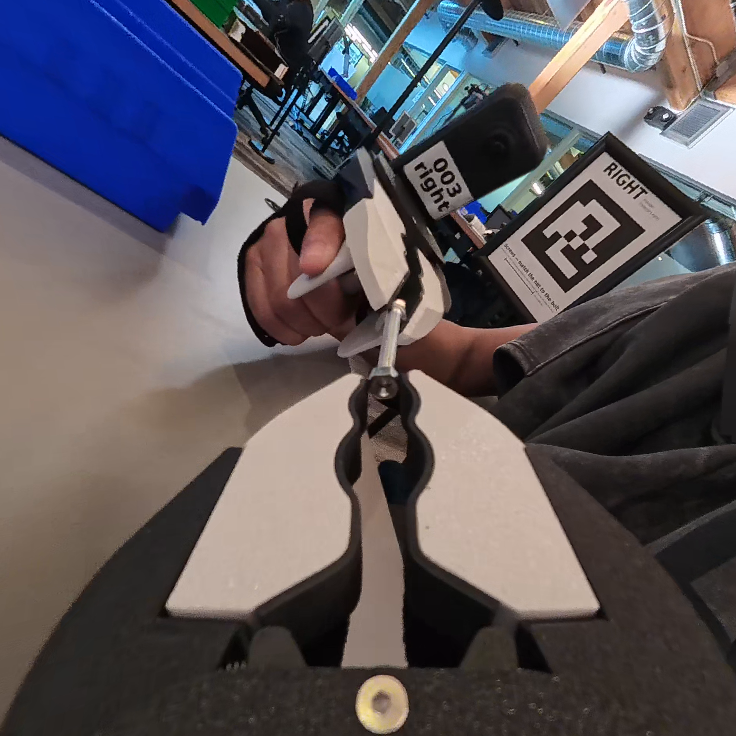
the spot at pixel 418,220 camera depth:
262 millimeters
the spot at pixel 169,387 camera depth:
240 millimeters
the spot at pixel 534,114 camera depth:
245 millimeters
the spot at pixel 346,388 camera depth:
116 millimeters
